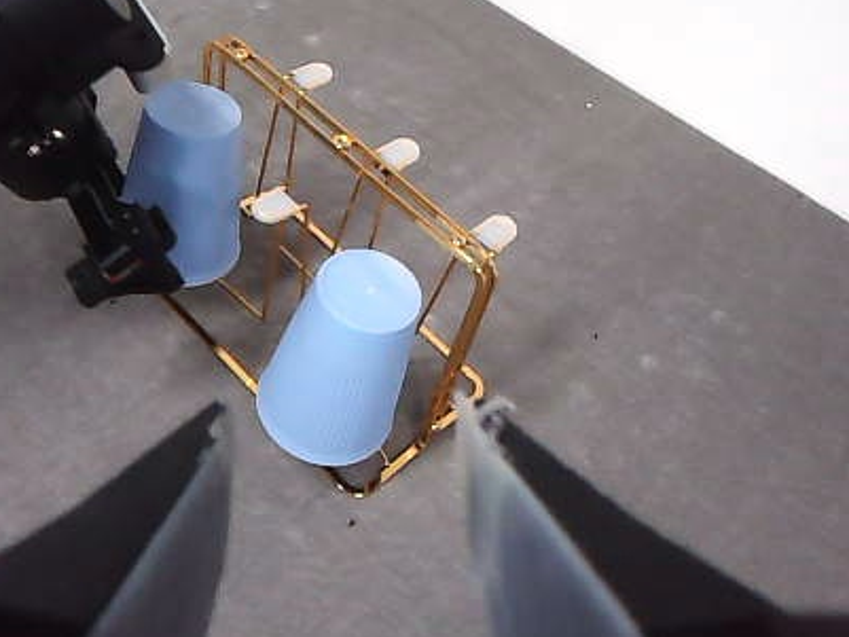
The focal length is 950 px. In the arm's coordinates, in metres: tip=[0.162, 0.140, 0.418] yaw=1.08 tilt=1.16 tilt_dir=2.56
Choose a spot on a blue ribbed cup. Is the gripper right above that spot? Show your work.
Blue ribbed cup: at (331, 381)
Where the gripper would land: below the image
Error right in the image ≈ 0.047 m
Error up in the image ≈ 0.226 m
Image right, in the arm's axes = (cos(yaw), sin(yaw)) = (cos(1.08), sin(1.08)) = (0.471, 0.882)
Image up, in the arm's axes = (-sin(yaw), cos(yaw)) = (-0.882, 0.471)
Move = error right · image right + error up · image up = 0.047 · (0.471, 0.882) + 0.226 · (-0.882, 0.471) = (-0.177, 0.148) m
New position = tip + move = (0.162, 0.140) + (-0.177, 0.148) = (-0.015, 0.288) m
Length of the move = √((-0.177)² + 0.148²) = 0.231 m
Lined up (within 0.02 m)? 0.231 ≥ 0.02, so no
